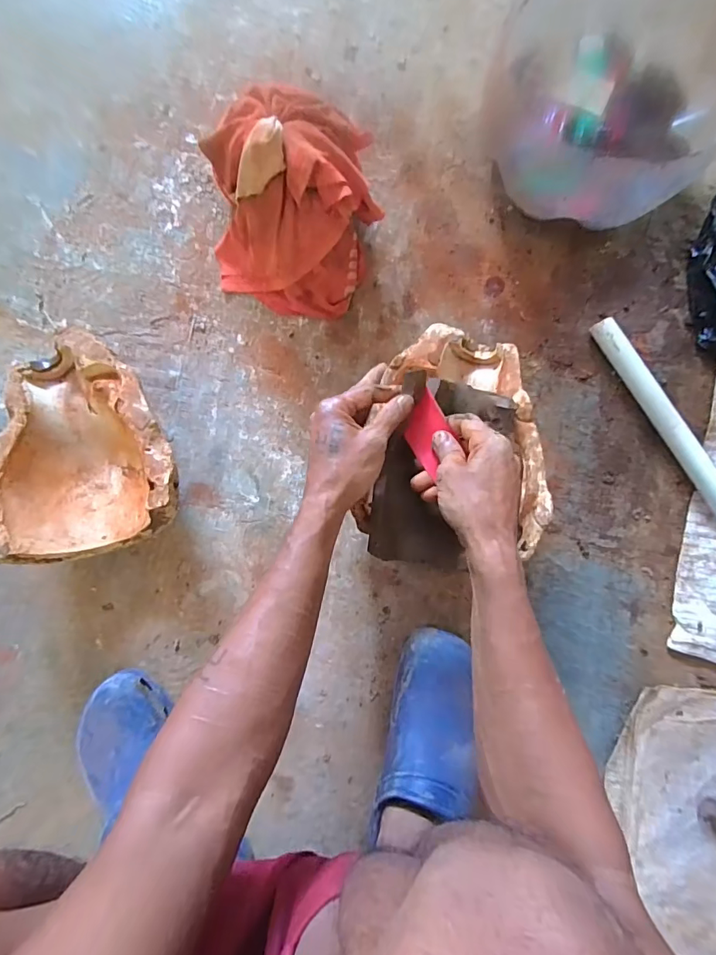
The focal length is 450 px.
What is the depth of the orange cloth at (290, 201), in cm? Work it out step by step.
Opposite edges: (290, 86), (290, 314)
Real size: about 24.0 cm
Apparent size = 314 - 86 = 228 px
Distance from the camera = focal length * real size / apparent size = 450 * 24.0 / 228 = 47.4 cm
